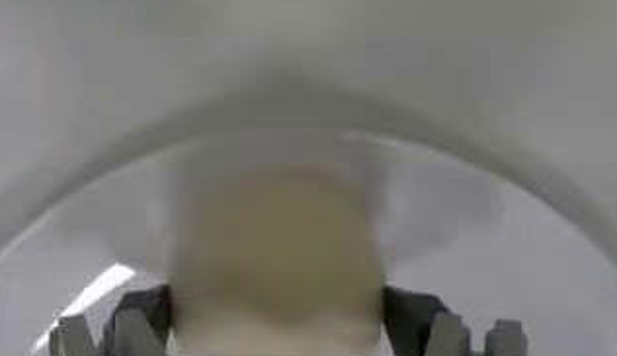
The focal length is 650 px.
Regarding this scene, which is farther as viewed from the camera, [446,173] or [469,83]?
[469,83]

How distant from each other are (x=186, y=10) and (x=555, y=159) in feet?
0.55

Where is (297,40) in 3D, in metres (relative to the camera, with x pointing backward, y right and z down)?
(-0.271, -0.005, -0.058)

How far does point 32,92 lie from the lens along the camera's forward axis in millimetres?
253

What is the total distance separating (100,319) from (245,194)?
71 mm

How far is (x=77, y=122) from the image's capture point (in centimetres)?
25.4

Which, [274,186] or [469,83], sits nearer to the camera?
[274,186]

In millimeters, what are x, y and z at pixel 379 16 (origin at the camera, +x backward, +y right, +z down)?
(-277, 30, -69)

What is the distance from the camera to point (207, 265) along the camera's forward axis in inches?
9.11

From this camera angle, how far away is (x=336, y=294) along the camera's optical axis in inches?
9.49

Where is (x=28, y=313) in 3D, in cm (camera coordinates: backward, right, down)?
(-22.7, -10.1, 4.9)

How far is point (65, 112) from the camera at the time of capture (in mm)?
254

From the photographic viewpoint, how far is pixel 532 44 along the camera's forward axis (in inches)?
11.23

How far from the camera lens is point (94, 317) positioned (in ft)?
0.77

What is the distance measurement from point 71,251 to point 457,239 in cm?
14.5

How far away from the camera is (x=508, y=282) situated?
0.26 meters

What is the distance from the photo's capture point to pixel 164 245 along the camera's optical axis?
9.44 inches

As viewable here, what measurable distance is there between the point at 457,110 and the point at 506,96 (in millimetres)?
22

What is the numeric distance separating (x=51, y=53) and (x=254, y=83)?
85 millimetres

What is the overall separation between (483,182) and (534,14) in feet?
0.29

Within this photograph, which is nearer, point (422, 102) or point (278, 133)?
point (278, 133)
